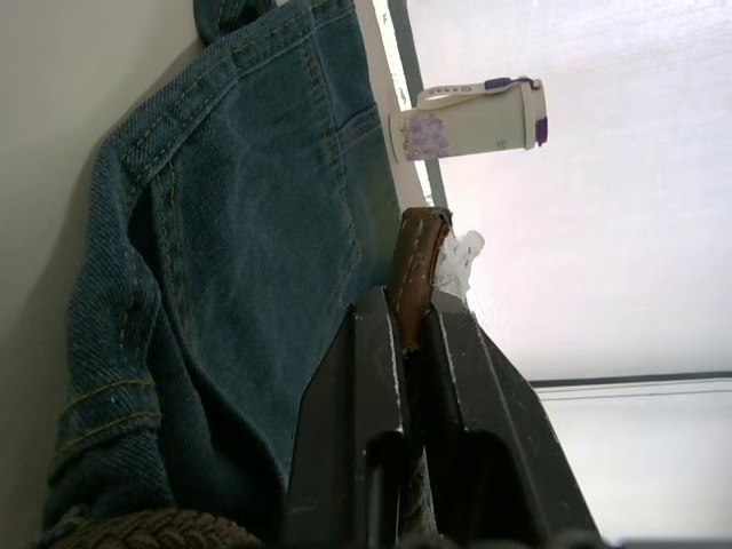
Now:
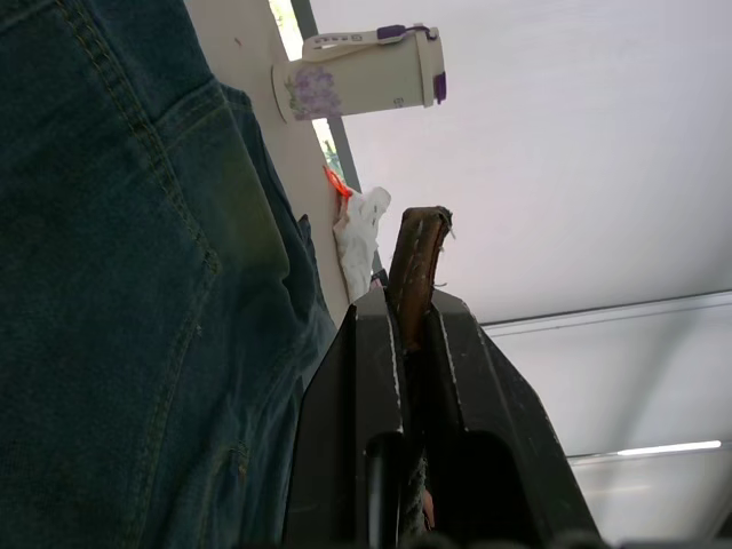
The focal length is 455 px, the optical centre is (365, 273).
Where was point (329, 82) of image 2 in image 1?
[440, 127]
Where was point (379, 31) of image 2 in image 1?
[486, 83]
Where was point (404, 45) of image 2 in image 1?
[509, 94]
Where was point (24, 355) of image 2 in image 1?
[252, 274]
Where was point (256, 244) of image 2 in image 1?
[386, 244]
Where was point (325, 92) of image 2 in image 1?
[435, 135]
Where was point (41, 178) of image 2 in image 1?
[273, 157]
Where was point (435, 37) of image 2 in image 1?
[538, 87]
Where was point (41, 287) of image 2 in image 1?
[264, 232]
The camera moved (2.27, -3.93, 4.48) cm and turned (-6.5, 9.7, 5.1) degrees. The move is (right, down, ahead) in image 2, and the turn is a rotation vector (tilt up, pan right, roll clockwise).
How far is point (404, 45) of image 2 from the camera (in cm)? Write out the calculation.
Same point in image 1: (509, 94)
Lens distortion: small
Corrected for the turn = (509, 94) rotated by (6.5, -9.7, -5.1) degrees = (414, 30)
Disparity in y = 30 − 45 = -15 px
Pixels from centre = 30 − 273 = -243 px
Depth = (focal length × move down − pixels from centre × move ahead) / disparity = (455 × (-3.93) − (-243) × 4.48) / (-15) = (-1788.15 − (-1088.64)) / (-15) = -699.51 / (-15) = 46.6 cm
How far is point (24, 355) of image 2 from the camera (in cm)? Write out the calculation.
Same point in image 1: (252, 274)
Lens distortion: small
Corrected for the turn = (252, 274) rotated by (6.5, -9.7, -5.1) degrees = (163, 235)
Disparity in x = 163 − 24 = 139 px
Pixels from centre = 163 − 365 = -202 px
Depth = (focal length × move right − pixels from centre × move ahead) / disparity = (455 × 2.27 − (-202) × 4.48) / 139 = (1032.85 − (-904.96)) / 139 = 1937.81 / 139 = 13.9 cm
